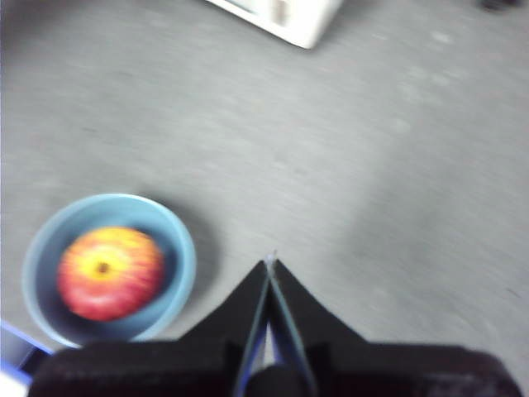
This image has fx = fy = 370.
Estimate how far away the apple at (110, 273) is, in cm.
27.8
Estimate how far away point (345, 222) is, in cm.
38.1
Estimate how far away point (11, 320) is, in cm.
31.9
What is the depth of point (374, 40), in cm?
45.2
